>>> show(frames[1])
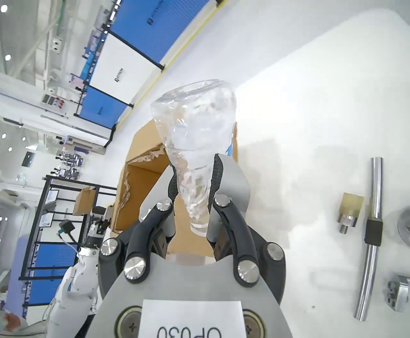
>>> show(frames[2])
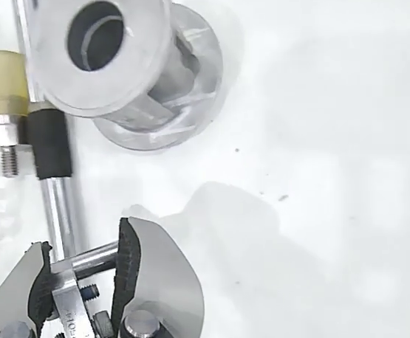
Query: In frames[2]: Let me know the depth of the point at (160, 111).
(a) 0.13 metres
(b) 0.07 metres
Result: (a) 0.13 metres
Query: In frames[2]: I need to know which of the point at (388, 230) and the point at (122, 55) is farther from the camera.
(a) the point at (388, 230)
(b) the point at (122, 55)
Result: (a) the point at (388, 230)
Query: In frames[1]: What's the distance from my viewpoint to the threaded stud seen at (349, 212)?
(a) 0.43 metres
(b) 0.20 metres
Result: (b) 0.20 metres
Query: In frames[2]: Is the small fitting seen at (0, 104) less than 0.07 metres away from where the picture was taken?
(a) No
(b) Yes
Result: (a) No
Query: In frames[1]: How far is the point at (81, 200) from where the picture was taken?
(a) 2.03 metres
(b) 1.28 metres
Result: (b) 1.28 metres
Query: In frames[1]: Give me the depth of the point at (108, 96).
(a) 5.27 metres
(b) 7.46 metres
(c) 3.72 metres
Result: (c) 3.72 metres
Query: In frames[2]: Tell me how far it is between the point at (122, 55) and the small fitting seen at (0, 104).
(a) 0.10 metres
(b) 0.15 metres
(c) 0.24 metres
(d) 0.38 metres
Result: (a) 0.10 metres
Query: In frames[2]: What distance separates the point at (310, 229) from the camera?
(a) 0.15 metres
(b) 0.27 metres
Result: (a) 0.15 metres
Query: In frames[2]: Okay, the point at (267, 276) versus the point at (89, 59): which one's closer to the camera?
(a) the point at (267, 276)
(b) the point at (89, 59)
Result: (b) the point at (89, 59)
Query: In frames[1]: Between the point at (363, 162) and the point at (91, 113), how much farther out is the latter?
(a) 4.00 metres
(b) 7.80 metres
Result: (a) 4.00 metres
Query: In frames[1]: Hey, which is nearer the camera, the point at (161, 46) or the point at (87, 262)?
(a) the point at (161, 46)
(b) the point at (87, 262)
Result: (b) the point at (87, 262)
